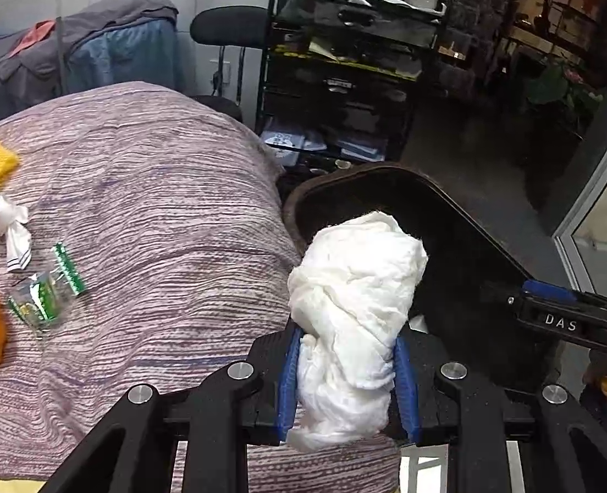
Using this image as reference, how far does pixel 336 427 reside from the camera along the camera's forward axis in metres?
0.09

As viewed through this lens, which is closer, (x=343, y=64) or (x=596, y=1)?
(x=343, y=64)

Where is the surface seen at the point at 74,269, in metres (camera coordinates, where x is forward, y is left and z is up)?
(0.218, 0.179, -0.020)

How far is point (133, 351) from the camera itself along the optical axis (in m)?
0.16

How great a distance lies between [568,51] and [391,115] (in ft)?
13.21

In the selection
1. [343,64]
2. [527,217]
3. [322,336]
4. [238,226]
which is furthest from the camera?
[527,217]

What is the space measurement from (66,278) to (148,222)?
85mm

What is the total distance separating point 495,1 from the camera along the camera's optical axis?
1.79m

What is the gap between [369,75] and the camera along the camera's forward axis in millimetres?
624

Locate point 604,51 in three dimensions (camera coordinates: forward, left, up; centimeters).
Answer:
(220.4, -340.2, 222.8)

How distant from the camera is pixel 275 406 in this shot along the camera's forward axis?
0.249 ft

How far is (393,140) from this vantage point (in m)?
0.73

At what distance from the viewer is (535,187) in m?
1.66

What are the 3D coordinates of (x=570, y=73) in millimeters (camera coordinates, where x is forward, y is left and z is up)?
(1406, -1639, 1072)

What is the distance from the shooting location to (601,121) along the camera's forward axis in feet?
3.07

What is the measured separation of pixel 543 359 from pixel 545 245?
143.2 cm

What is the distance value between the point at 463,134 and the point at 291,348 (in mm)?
2411

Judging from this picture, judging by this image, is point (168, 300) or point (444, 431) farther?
point (168, 300)

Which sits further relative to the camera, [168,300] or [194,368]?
[168,300]

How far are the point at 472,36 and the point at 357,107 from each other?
2308mm

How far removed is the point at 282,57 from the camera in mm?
635

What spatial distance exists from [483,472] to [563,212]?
170.6 cm

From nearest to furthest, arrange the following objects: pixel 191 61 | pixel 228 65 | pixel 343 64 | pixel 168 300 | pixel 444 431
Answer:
1. pixel 444 431
2. pixel 168 300
3. pixel 343 64
4. pixel 228 65
5. pixel 191 61
